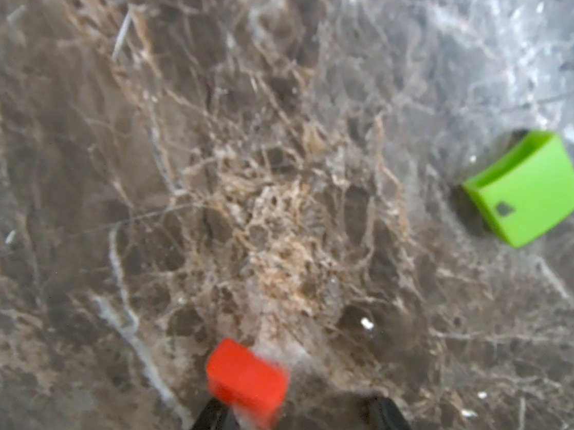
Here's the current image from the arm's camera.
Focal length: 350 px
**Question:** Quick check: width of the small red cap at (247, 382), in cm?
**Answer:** About 1.4 cm.

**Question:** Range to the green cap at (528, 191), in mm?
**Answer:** It's 72 mm away.

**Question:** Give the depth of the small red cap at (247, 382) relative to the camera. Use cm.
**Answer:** 8.7 cm from the camera.

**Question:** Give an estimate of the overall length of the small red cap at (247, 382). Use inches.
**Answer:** It's about 0.8 in long.

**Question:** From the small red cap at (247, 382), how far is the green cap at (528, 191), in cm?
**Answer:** About 7.6 cm apart.

